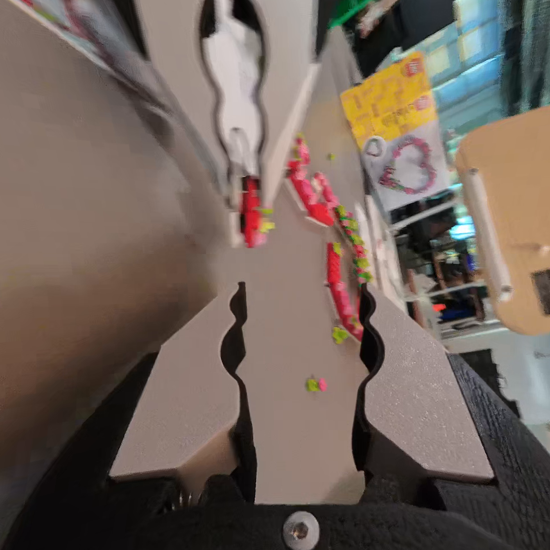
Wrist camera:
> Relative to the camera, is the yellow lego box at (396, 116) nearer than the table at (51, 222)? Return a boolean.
false
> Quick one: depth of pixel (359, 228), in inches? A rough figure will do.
Close to 18 in.
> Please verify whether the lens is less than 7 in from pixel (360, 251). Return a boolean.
false
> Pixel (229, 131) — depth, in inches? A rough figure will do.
Estimated at 9 in.
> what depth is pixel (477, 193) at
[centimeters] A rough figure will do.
47 cm.
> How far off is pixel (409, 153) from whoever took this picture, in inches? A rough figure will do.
Maybe 24 in.
